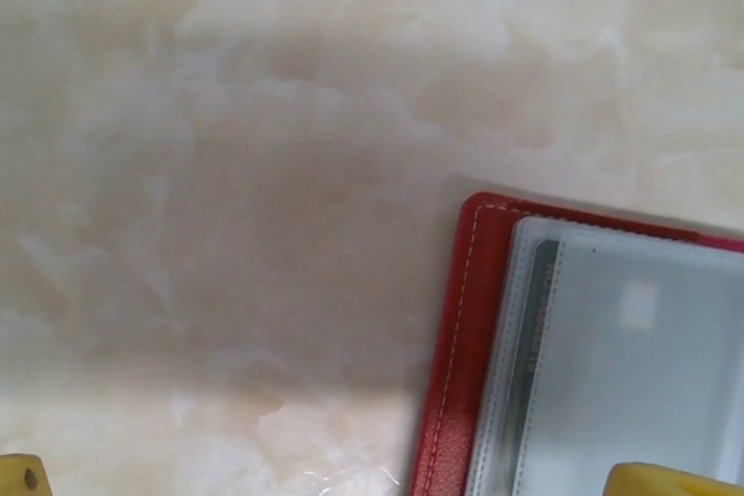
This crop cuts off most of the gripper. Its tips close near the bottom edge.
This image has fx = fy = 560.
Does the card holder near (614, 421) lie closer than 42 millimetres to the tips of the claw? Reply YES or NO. NO
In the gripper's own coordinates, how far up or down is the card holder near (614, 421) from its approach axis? 20 millimetres down
